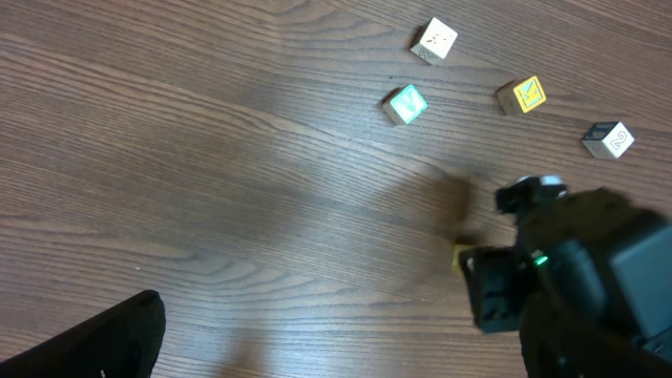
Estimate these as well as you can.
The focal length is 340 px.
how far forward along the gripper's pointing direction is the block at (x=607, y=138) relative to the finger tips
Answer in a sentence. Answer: Projected onto the approach axis, the distance from the fingertips to the block at (x=607, y=138) comes to 29.6 cm.
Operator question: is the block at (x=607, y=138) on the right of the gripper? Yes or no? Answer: Yes
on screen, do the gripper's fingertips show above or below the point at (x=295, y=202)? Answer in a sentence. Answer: In the shot, the gripper's fingertips are below the point at (x=295, y=202).
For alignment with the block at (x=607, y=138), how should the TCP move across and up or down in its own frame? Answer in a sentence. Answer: The sideways and vertical offset from the gripper's axis to the block at (x=607, y=138) is 30.3 cm to the right and 4.3 cm down.
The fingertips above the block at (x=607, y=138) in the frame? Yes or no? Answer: No.
